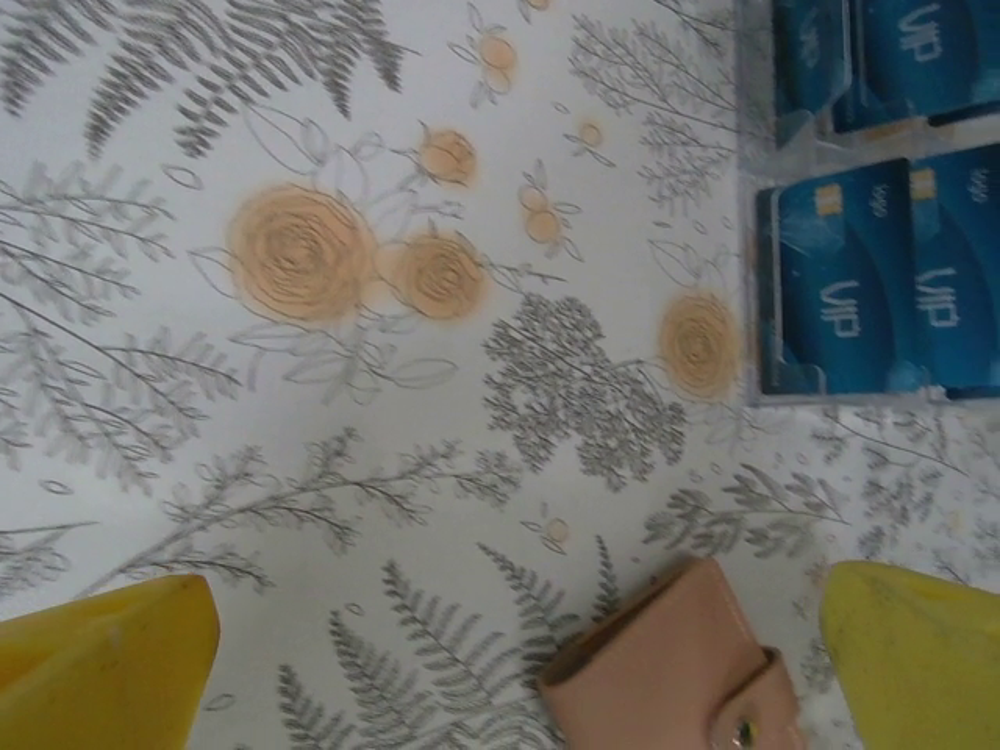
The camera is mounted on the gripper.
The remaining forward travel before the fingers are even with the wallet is 63 mm.
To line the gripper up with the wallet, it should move 51 mm right and 99 mm down.
